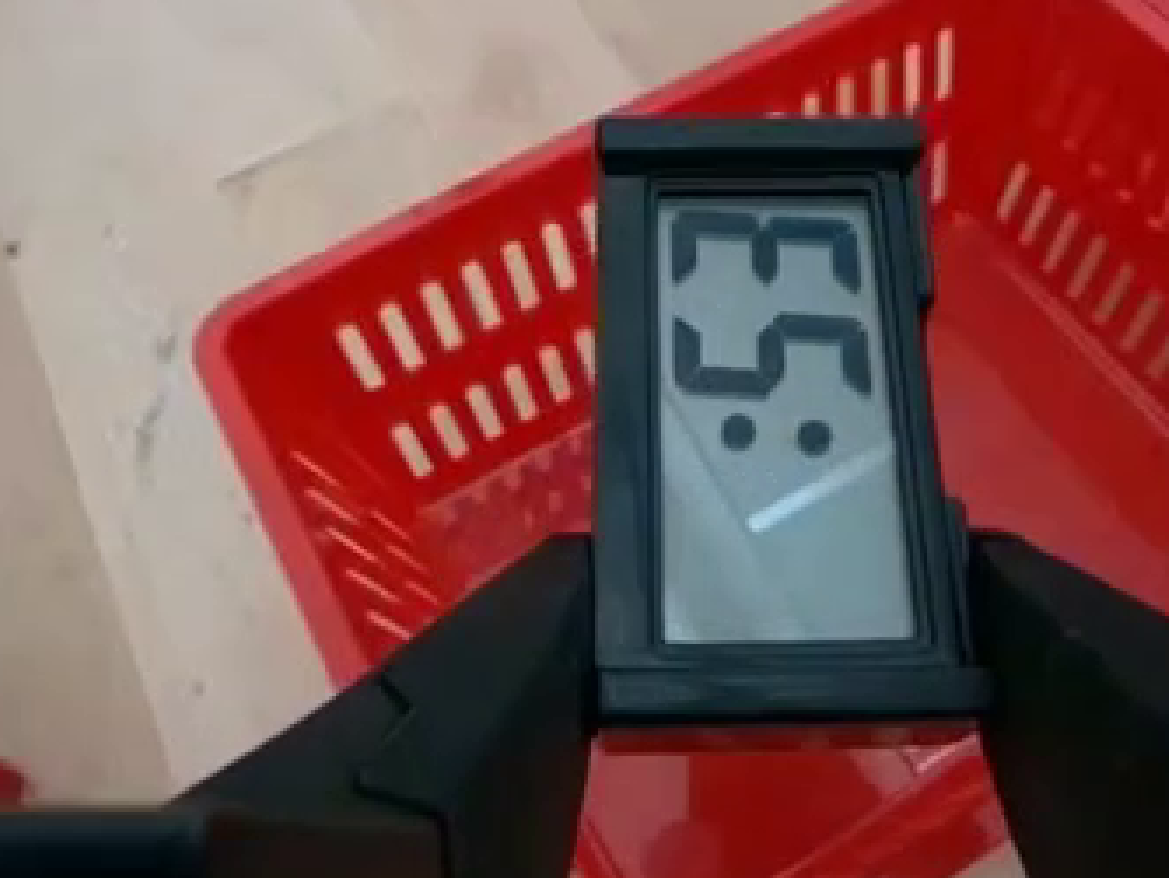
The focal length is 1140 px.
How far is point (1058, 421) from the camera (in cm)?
20.2
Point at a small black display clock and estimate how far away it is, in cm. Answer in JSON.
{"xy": [775, 519], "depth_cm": 10.2}
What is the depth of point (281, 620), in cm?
19.5
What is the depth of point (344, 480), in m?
0.17
